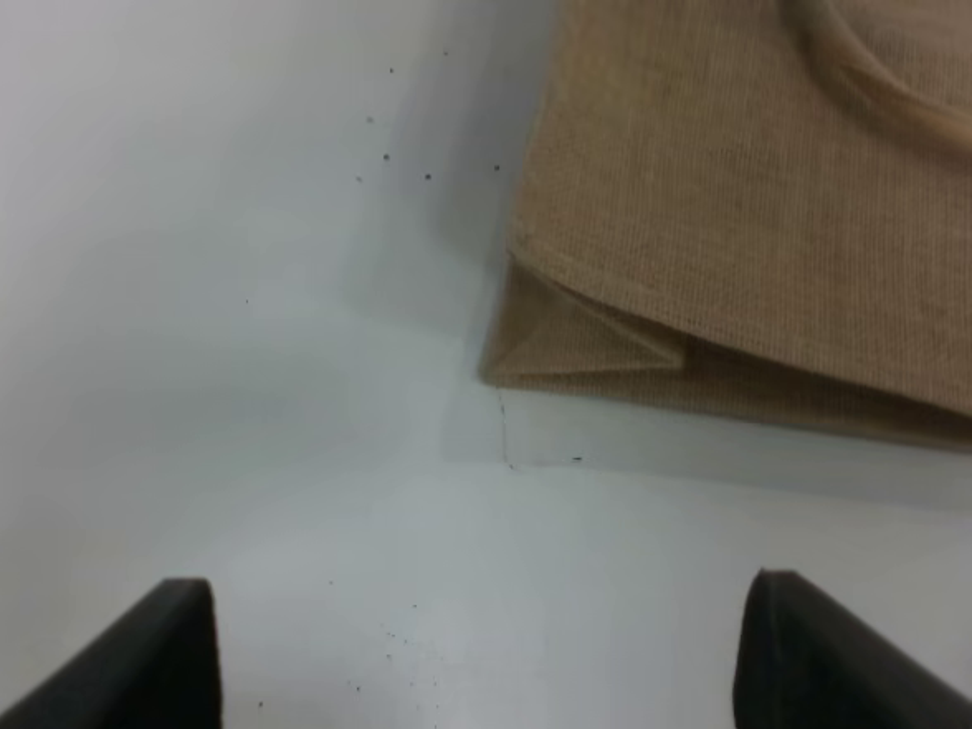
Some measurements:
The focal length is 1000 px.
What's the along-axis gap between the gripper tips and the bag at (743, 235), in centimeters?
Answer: 29.1 cm
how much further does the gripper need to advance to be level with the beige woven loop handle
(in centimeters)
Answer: 36.3 cm
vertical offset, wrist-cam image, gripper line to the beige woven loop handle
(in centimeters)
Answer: 4.4 cm up
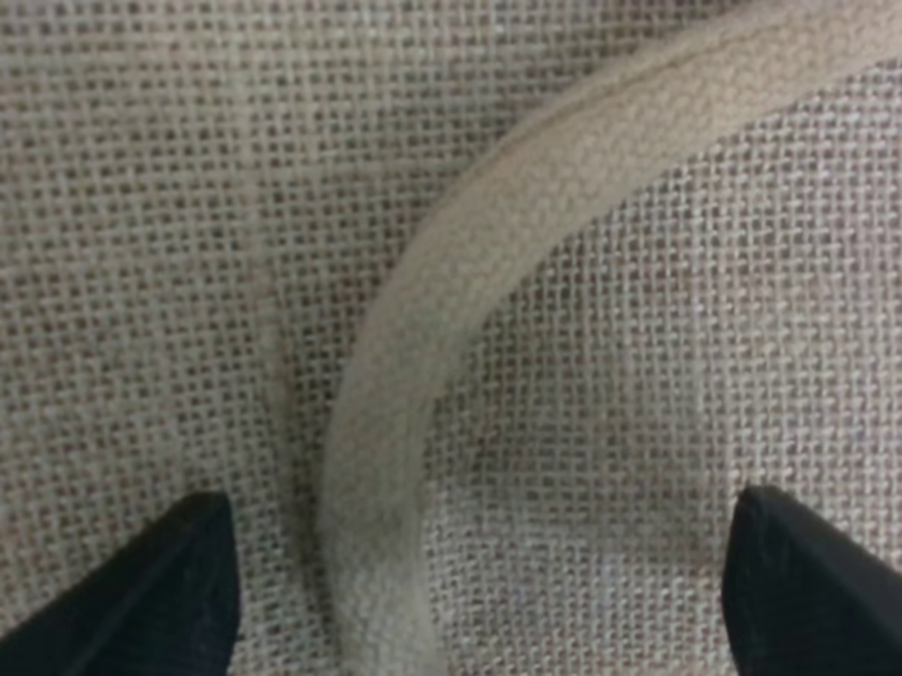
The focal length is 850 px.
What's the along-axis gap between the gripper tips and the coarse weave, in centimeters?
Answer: 1.9 cm
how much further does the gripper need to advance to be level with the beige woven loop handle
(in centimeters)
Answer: 2.1 cm
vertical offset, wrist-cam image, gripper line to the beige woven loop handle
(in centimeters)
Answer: 5.4 cm up
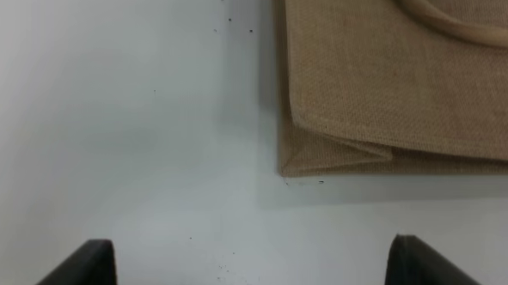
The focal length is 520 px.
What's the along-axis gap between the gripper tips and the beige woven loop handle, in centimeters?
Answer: 32.6 cm
